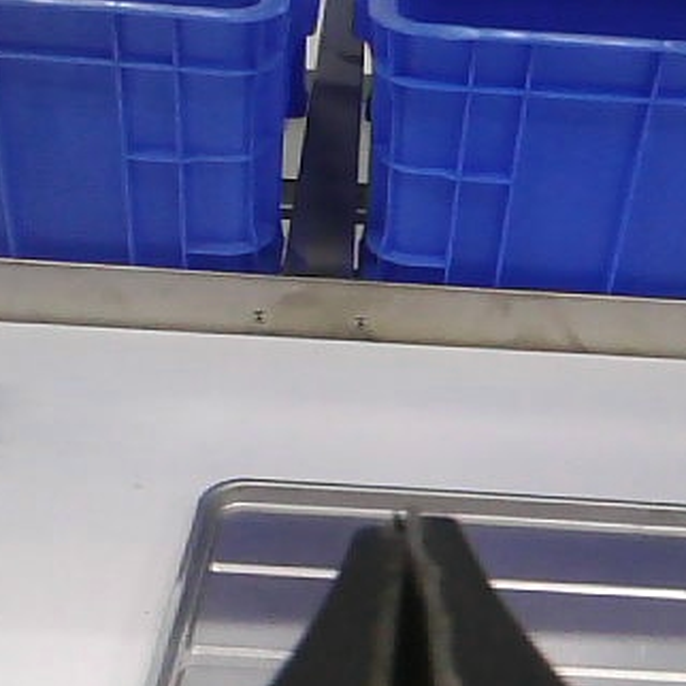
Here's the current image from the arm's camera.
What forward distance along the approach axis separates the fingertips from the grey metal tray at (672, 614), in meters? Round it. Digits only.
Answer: 0.24
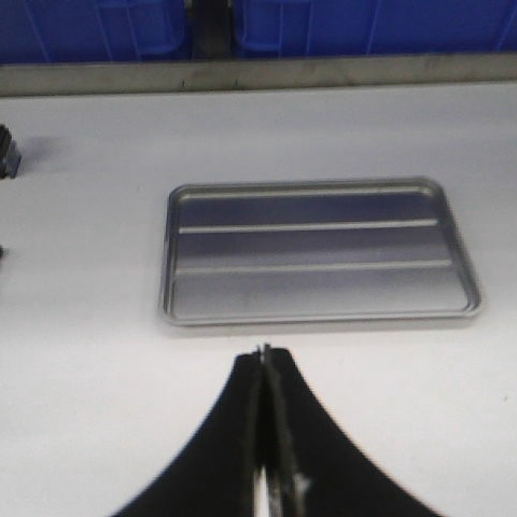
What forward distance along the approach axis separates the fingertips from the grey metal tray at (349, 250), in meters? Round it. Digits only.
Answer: 0.30
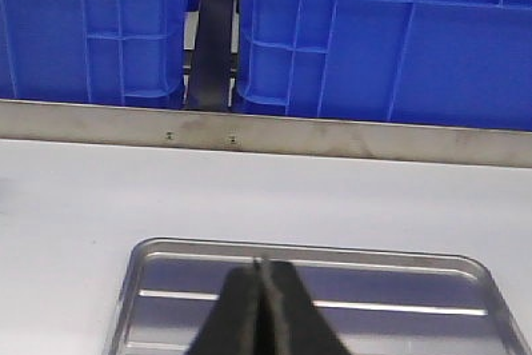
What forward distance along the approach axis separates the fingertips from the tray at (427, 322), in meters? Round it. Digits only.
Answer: 0.24
